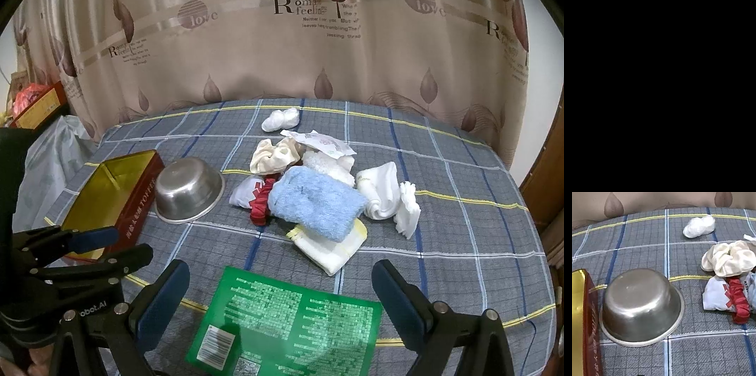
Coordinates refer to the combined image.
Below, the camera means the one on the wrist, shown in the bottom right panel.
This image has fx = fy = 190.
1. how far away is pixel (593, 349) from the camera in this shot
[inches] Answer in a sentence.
Pixel (593, 349) is at a depth of 8.0 in.
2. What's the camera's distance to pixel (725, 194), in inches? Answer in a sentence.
The z-distance from the camera to pixel (725, 194) is 17.7 in.
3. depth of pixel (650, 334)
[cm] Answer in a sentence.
The camera sees pixel (650, 334) at a depth of 23.3 cm.
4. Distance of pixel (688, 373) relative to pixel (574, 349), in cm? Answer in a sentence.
The straight-line distance between pixel (574, 349) and pixel (688, 373) is 16.4 cm.
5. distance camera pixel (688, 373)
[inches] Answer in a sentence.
Pixel (688, 373) sits 7.7 in from the camera.
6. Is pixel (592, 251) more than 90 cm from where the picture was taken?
no
